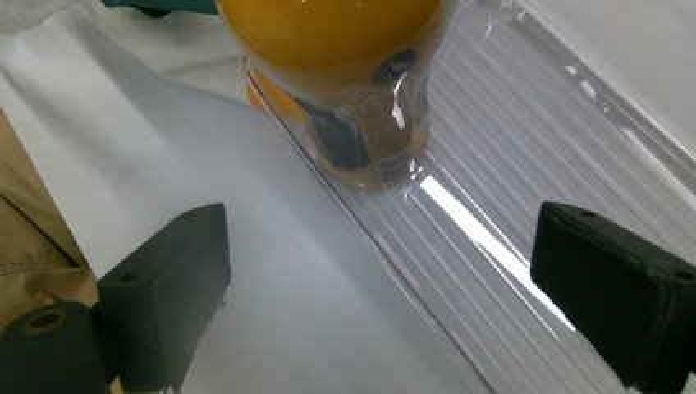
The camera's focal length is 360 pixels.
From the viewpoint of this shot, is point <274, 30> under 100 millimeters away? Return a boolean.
true
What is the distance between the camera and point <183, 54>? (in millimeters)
I'd say 186 millimeters.
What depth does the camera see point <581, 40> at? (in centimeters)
Close to 19.8 centimeters.
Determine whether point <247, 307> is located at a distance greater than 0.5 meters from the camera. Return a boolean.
false
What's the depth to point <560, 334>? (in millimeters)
I'd say 172 millimeters.
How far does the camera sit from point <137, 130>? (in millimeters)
Roughly 227 millimeters.
